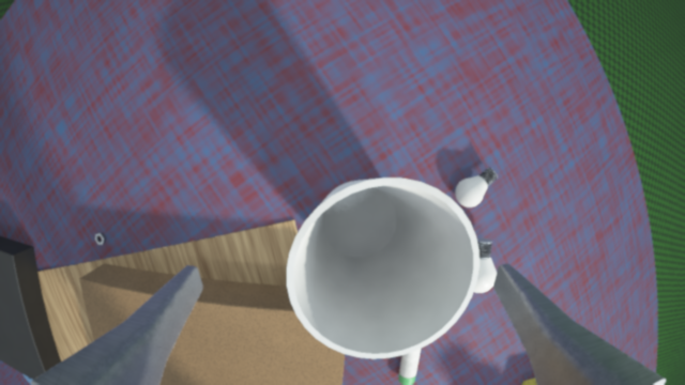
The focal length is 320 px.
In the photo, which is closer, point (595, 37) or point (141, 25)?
point (141, 25)

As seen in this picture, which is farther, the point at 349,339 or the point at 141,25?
the point at 141,25

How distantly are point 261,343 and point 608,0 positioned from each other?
5.541 feet

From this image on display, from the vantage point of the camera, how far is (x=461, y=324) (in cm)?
26.8

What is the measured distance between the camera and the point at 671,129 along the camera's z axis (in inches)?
39.72

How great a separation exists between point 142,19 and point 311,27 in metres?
0.147

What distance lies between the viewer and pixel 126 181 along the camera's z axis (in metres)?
0.229

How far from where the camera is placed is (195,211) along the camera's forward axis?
237mm

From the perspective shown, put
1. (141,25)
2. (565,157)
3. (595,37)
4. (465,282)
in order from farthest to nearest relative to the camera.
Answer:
(595,37) > (565,157) > (141,25) > (465,282)

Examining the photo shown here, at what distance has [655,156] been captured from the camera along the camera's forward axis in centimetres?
101.9

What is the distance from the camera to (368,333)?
15.9 centimetres

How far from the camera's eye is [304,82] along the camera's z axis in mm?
228

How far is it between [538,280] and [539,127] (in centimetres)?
14.5

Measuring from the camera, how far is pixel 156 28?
0.212 metres

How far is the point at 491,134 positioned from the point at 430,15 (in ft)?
0.355

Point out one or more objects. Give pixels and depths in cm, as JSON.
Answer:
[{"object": "nut", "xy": [103, 237], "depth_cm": 22.9}, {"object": "cup", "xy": [382, 267], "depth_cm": 22.4}, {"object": "bulb", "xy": [474, 187], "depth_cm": 22.7}]

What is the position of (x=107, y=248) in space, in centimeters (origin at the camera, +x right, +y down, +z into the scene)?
(-21.1, 5.0, 23.6)

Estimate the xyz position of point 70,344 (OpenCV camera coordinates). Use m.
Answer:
(-0.307, 0.172, 0.245)
